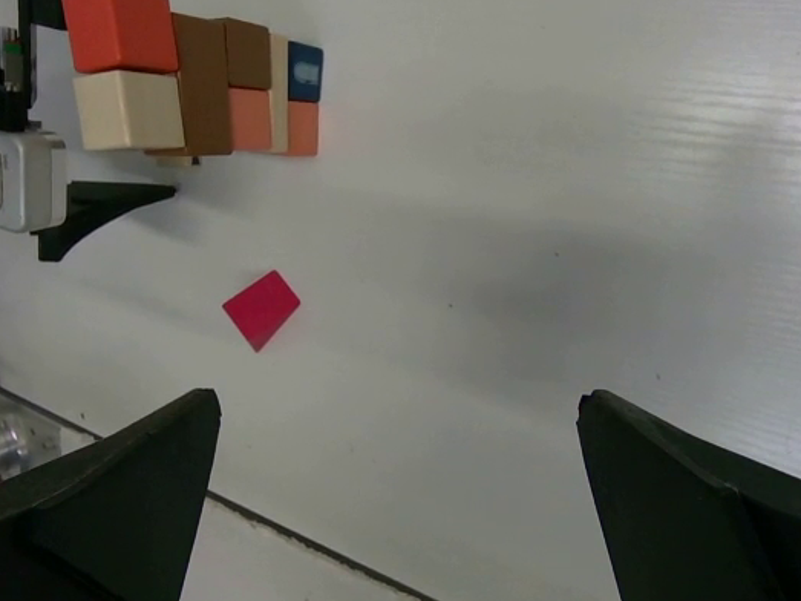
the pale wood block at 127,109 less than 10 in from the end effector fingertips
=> yes
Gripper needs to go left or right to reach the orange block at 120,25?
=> left
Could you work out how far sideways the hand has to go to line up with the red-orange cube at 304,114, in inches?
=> left by 2.1
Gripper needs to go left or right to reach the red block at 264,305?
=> left
